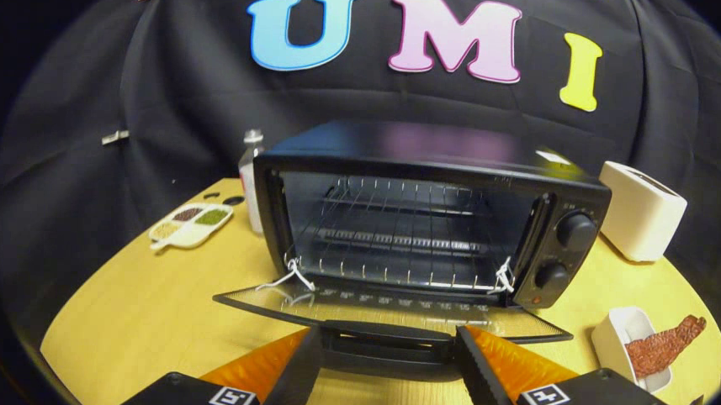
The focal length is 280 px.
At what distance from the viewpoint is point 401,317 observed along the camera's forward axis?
10.86 inches

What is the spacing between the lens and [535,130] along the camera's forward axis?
2.118ft

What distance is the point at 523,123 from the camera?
643 millimetres

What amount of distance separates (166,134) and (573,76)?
123.0 cm

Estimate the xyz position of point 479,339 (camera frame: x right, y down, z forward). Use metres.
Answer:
(0.059, 0.078, 0.112)

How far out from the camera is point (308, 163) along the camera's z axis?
0.225 meters

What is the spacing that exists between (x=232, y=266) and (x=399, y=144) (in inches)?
12.03

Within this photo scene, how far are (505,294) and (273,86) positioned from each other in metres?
0.752

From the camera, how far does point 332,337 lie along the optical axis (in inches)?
5.61

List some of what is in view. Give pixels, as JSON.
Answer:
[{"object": "black metal toaster oven", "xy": [422, 219]}, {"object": "small white dish", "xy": [620, 337]}]

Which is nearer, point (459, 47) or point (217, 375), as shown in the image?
point (217, 375)

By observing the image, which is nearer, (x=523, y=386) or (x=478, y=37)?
(x=523, y=386)

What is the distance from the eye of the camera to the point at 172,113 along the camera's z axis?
645 millimetres

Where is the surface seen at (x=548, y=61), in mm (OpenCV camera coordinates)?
(516, -483, 547)

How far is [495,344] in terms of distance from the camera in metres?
0.103

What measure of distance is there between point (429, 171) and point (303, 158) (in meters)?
0.104

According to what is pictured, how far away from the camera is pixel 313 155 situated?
0.225 metres

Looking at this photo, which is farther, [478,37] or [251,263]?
[478,37]
